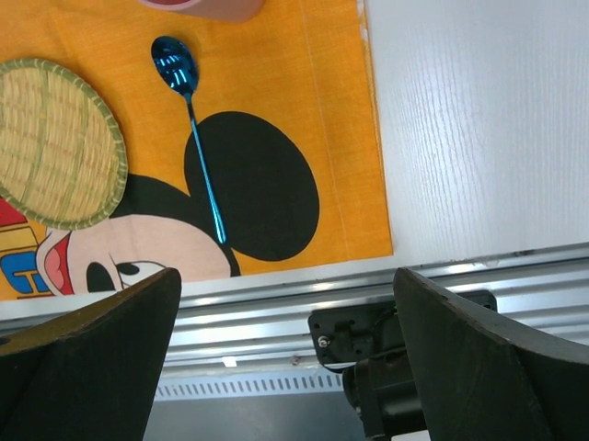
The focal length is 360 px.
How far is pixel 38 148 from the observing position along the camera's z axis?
39.1cm

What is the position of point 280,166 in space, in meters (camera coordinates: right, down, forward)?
(-0.014, -0.057, 0.360)

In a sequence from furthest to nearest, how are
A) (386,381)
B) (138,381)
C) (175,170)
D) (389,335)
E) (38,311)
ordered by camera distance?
1. (38,311)
2. (175,170)
3. (389,335)
4. (386,381)
5. (138,381)

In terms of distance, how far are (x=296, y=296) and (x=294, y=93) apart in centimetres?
22.1

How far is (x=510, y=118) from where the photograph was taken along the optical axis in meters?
0.31

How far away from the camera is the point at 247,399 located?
1.573 ft

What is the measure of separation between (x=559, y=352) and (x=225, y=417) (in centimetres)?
52.0

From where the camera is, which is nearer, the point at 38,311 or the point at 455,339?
the point at 455,339

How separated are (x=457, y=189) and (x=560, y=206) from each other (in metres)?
0.10

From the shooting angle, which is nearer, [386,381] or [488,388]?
[488,388]

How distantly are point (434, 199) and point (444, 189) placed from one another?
0.52 inches

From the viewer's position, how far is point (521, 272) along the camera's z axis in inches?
14.31

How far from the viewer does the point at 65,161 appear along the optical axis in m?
0.39

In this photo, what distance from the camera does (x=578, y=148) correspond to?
1.029 ft

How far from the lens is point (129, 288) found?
116 millimetres

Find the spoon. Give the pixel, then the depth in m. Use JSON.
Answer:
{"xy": [176, 65], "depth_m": 0.324}

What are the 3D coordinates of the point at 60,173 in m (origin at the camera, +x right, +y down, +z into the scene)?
(-0.262, -0.056, 0.399)

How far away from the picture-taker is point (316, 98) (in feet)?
1.09
